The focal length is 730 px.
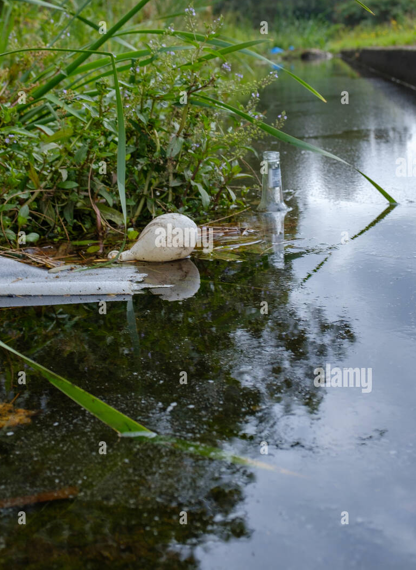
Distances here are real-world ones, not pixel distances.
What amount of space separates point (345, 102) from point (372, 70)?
744 cm

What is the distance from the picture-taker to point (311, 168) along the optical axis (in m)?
4.75

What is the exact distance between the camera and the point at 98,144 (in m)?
3.13

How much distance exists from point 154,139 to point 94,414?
2033mm

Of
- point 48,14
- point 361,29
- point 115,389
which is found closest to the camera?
point 115,389

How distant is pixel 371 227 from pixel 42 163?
146 cm

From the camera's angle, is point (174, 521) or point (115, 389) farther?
point (115, 389)

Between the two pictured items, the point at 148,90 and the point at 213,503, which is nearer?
the point at 213,503

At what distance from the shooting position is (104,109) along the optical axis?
3203 mm

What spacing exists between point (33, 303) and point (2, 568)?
4.26ft

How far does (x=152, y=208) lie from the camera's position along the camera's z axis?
319cm

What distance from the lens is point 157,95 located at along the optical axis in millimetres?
3167

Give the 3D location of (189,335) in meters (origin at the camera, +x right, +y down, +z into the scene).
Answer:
(-0.05, 0.14, 2.09)

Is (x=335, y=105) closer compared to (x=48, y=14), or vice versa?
(x=48, y=14)

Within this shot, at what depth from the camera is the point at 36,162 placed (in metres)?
3.15

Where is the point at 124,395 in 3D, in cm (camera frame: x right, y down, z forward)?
(-20, 26, 173)

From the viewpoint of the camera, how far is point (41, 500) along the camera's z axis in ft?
4.42

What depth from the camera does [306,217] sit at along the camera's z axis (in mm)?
3406

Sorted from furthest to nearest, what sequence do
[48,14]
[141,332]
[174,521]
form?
[48,14], [141,332], [174,521]

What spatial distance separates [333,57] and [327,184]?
18630 millimetres

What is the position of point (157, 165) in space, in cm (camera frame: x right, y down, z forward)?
(-23, -54, 327)

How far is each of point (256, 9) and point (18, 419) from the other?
3476cm

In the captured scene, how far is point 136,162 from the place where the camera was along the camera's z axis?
3.21 metres
